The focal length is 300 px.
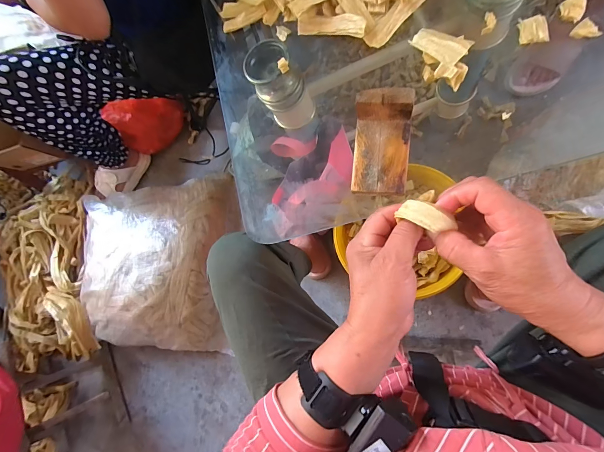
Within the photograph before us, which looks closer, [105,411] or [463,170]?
[463,170]

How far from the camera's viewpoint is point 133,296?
2.434ft

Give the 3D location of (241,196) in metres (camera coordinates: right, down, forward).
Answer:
(-0.084, -0.041, 0.418)

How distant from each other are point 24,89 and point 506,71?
3.596 feet

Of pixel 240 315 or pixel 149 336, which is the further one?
pixel 149 336

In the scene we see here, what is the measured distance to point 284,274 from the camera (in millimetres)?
427

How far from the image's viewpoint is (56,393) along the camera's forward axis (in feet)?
3.00

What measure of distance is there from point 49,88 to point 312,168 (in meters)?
0.58

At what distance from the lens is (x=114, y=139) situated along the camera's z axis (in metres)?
0.89

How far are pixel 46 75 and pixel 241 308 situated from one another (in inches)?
25.83

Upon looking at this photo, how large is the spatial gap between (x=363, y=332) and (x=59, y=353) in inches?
45.47

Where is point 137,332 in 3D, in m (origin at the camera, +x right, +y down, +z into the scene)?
(-0.421, 0.273, 0.771)

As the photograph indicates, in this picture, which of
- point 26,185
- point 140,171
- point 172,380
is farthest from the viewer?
point 26,185

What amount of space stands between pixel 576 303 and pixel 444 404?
13.3 cm

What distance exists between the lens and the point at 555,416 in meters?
0.30

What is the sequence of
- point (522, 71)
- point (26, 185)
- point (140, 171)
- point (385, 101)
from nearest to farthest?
point (385, 101), point (522, 71), point (140, 171), point (26, 185)

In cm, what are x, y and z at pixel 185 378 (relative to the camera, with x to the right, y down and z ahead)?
(-33.8, 44.3, 87.2)

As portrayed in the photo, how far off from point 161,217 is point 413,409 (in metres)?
0.74

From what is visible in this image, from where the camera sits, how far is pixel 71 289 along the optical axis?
87.9cm

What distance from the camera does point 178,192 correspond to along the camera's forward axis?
86.9 centimetres

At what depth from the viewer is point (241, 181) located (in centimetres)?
42.3

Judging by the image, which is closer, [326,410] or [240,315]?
[326,410]

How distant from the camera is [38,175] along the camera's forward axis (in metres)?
1.14
